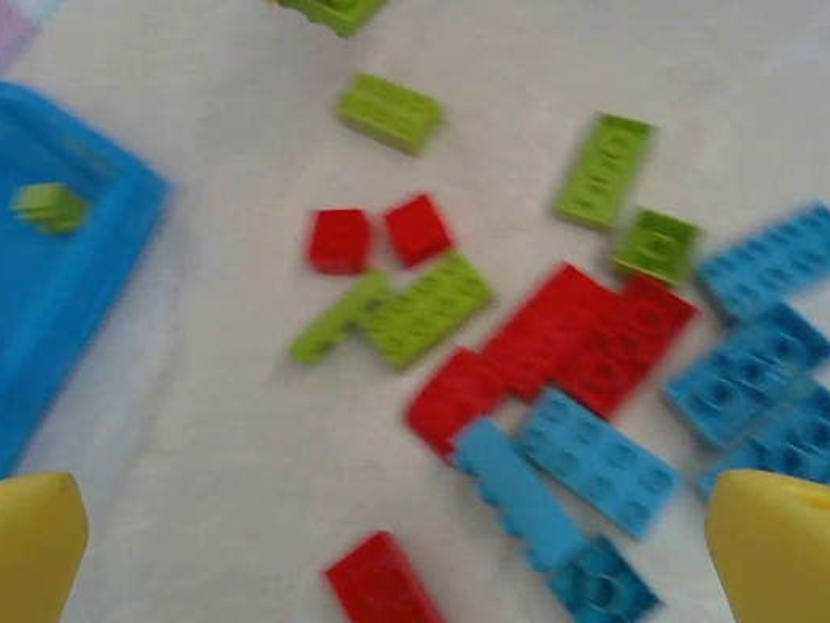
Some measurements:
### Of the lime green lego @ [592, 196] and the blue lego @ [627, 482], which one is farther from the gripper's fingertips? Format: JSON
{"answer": "lime green lego"}

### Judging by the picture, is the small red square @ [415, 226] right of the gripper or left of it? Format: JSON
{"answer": "right"}

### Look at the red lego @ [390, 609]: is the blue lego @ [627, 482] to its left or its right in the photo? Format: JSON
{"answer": "right"}

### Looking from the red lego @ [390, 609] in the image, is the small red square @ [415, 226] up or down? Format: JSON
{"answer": "up"}

